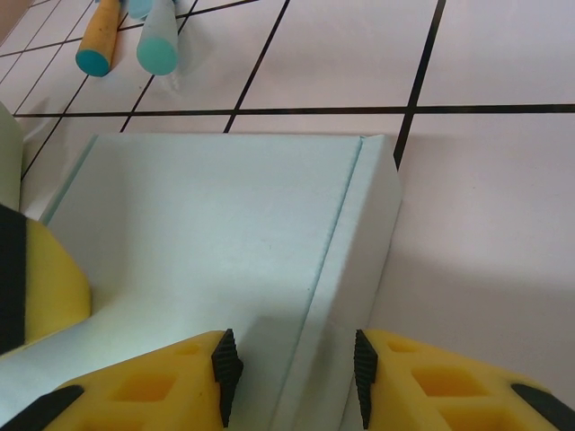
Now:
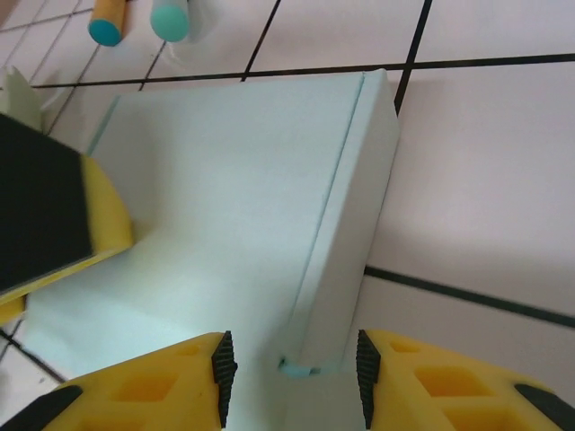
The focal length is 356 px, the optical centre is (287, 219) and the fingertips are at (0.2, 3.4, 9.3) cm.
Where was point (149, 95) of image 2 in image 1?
[128, 137]
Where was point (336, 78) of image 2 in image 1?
[332, 140]
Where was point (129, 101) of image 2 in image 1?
[106, 143]
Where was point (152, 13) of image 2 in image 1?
[138, 47]
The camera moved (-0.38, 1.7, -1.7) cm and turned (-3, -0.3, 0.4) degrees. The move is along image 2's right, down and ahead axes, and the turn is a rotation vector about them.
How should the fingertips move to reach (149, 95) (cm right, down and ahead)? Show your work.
Same point in image 1: (128, 137)
Lens distortion: small
With the camera's turn undone = (128, 137) rotated by (3, 0.3, -0.4) degrees = (127, 118)
Parallax in y = 118 - 95 = 23 px
Pixels from centre = 118 - 219 = -101 px
Depth = (focal length * move down - pixels from centre * move ahead) / parallax = (356 * 1.7 - (-101) * (-1.7)) / 23 = (605.2 - 171.7) / 23 = 433.5 / 23 = 18.8 cm
Right of the camera = (x - centre x) * depth / focal length = (149 - 287) * 18.8 / 356 = -7.3 cm
Down from the camera = (y - centre y) * depth / focal length = (95 - 219) * 18.8 / 356 = -6.5 cm
Offset = (right, down, depth) - fingertips = (-7.3, -6.5, 18.8) - (0.2, 3.4, 9.3) = (-7.5, -9.9, 9.5) cm
Between the fingers? no
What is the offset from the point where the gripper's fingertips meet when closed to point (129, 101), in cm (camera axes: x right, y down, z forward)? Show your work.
Same point in image 1: (106, 143)
Lens distortion: small
With the camera's turn undone = (106, 143) rotated by (3, 0.3, -0.4) degrees = (105, 125)
Parallax in x = 105 - 129 = -24 px
Pixels from centre = 105 - 287 = -182 px
Depth = (focal length * move right - pixels from centre * move ahead) / parallax = (356 * (-0.38) - (-182) * (-1.7)) / (-24) = (-135.28 - 309.4) / (-24) = -444.68 / (-24) = 18.5 cm
Right of the camera = (x - centre x) * depth / focal length = (129 - 287) * 18.5 / 356 = -8.2 cm
Down from the camera = (y - centre y) * depth / focal length = (101 - 219) * 18.5 / 356 = -6.1 cm
Offset = (right, down, depth) - fingertips = (-8.2, -6.1, 18.5) - (0.2, 3.4, 9.3) = (-8.4, -9.5, 9.2) cm
Between the fingers? no
